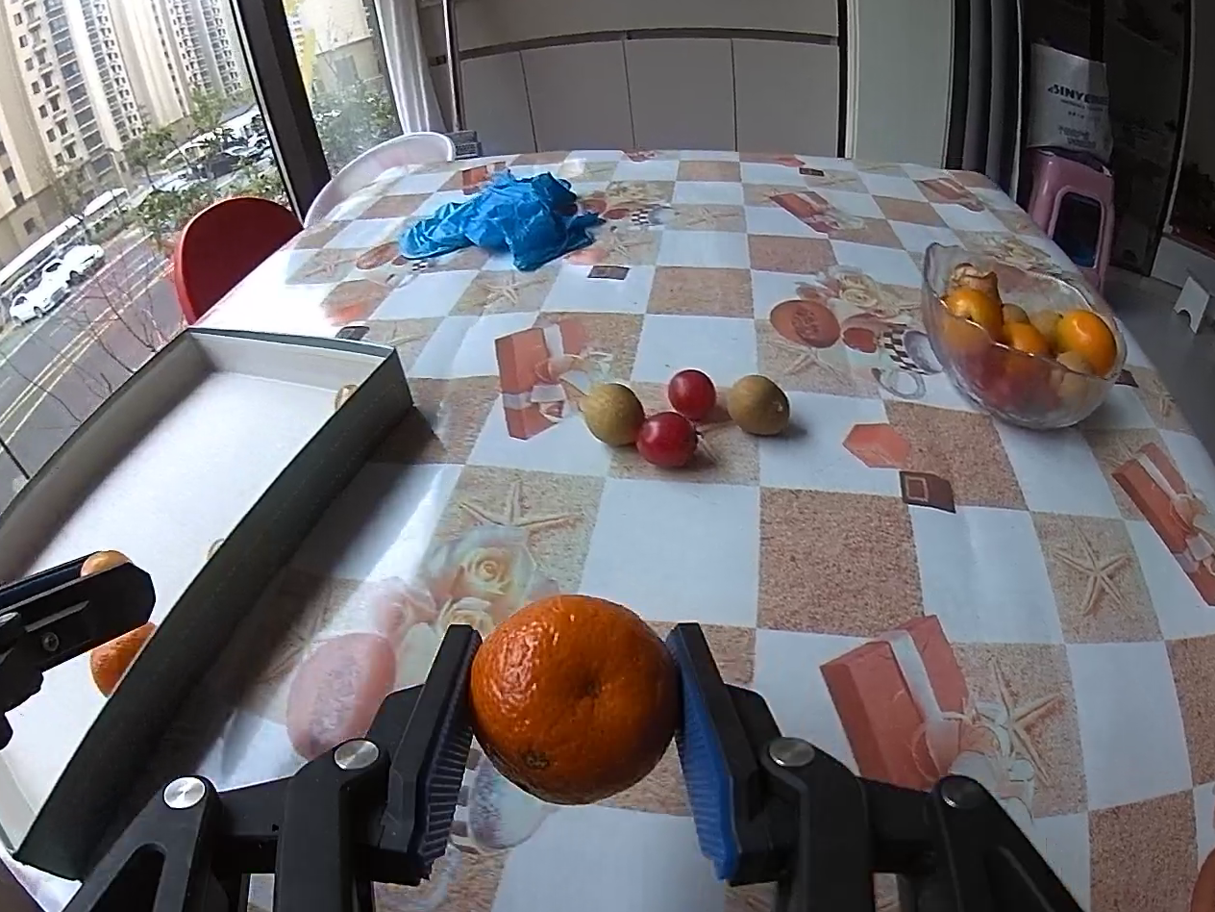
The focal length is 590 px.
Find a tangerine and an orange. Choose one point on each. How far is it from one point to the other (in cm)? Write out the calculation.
Tangerine: pixel (967, 303), depth: about 22.6 cm
Orange: pixel (572, 685), depth: about 9.4 cm
Offset across the image: about 22.6 cm
Depth offset = 22.6 - 9.4 = 13.2 cm
Total distance = sqrt(offset across the image^2 + depth offset^2) = sqrt(22.6^2 + 13.2^2) = 26.2 cm
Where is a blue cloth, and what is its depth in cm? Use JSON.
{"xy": [534, 220], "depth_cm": 39.3}
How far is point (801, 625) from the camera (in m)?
0.187
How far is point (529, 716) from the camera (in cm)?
9.2
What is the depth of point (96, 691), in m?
0.189
